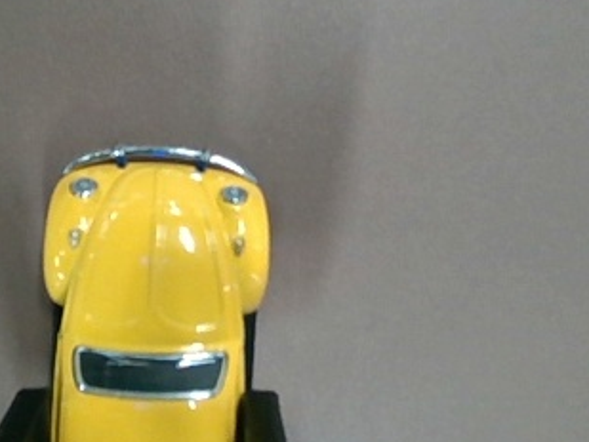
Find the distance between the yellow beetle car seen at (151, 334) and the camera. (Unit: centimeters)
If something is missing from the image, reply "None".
13.6

